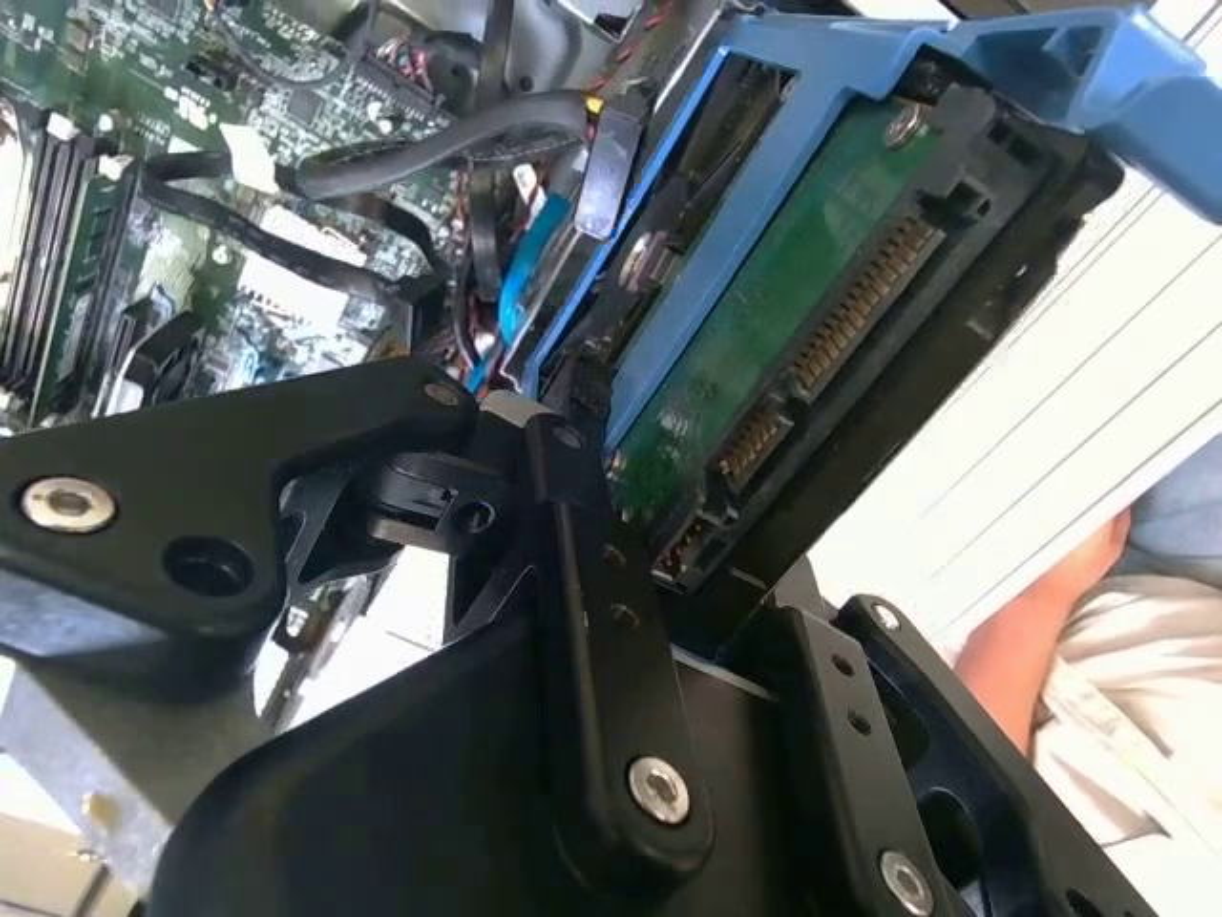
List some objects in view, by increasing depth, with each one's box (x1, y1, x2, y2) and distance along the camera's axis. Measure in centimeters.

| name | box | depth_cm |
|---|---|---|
| black cable | [296, 90, 586, 201] | 13.4 |
| black cable | [141, 153, 447, 346] | 15.5 |
| black cable | [468, 0, 514, 302] | 22.0 |
| blue cable | [466, 195, 571, 394] | 25.2 |
| black cable | [449, 258, 481, 371] | 27.1 |
| black cable | [206, 0, 382, 90] | 29.2 |
| green computer motherboard | [0, 0, 458, 428] | 29.9 |

